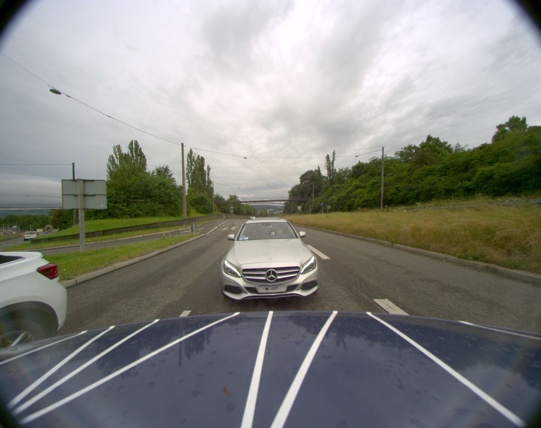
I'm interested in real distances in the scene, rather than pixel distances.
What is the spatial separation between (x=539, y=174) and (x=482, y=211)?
1864 centimetres

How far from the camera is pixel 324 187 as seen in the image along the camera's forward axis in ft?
249

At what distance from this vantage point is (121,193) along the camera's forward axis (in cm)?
2636

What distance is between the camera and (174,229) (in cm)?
2211

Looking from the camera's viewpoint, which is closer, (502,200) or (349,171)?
(502,200)

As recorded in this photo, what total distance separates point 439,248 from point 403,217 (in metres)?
4.50

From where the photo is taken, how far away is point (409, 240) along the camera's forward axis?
25.2 ft

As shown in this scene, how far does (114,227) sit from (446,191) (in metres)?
38.6

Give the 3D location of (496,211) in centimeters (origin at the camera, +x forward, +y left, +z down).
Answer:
(690, -816, -18)

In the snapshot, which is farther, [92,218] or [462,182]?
[92,218]

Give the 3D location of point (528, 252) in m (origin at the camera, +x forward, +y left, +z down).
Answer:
(4.56, -6.17, 0.86)

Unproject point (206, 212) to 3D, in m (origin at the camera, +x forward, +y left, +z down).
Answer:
(50.64, 17.37, -1.00)

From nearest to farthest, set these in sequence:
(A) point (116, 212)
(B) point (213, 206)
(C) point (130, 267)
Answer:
1. (C) point (130, 267)
2. (A) point (116, 212)
3. (B) point (213, 206)

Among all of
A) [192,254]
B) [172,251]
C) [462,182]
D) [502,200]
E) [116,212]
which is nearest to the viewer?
[192,254]

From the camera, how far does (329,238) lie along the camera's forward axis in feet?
38.7

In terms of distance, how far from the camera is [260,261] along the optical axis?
3.31 m

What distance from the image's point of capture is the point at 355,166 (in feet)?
224

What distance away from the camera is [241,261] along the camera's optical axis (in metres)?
3.40

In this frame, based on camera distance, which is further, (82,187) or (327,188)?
(327,188)

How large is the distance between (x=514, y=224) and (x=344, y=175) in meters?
78.2

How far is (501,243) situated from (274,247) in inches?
254

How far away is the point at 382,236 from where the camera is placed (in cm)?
924

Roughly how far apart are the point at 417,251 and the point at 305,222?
14.5m
